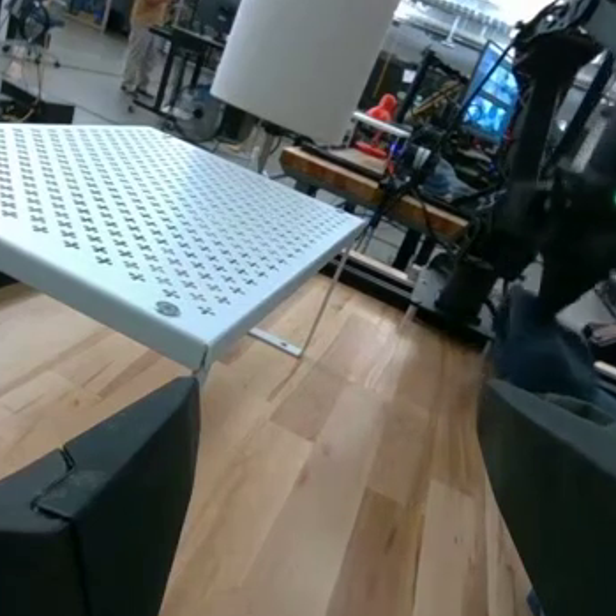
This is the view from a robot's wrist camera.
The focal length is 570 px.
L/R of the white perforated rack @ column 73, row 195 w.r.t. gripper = Left.
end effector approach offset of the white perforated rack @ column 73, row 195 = 0.204 meters.
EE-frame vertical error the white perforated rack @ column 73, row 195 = Up 0.013 meters.
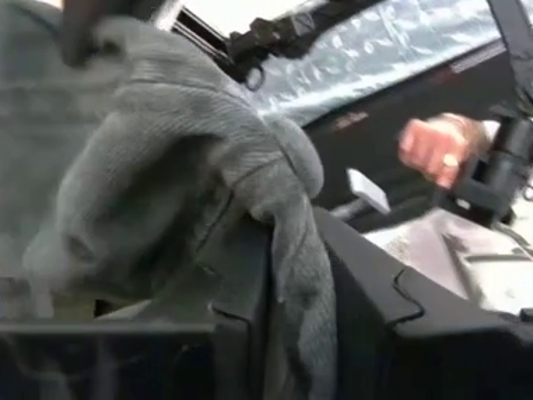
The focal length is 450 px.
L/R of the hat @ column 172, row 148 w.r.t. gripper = Left.
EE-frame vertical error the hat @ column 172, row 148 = Up 0.022 meters.
